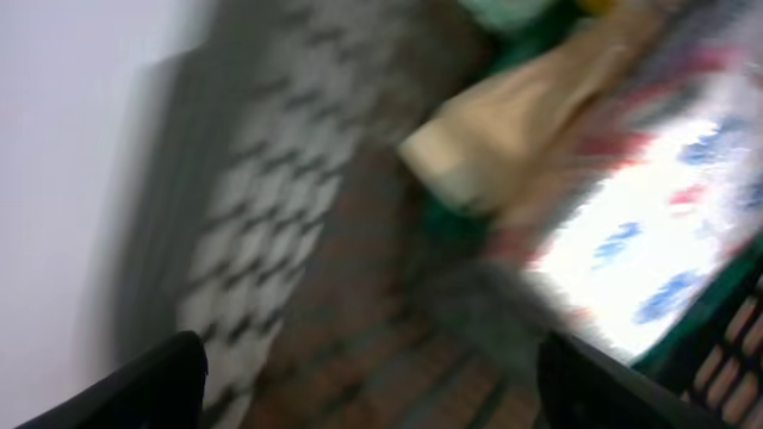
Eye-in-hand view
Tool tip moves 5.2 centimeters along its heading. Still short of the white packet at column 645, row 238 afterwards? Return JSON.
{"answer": true}
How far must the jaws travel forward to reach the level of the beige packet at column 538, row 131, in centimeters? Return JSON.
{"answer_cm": 16.6}
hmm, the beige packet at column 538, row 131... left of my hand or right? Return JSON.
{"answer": "right"}
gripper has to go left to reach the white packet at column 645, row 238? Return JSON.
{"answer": false}
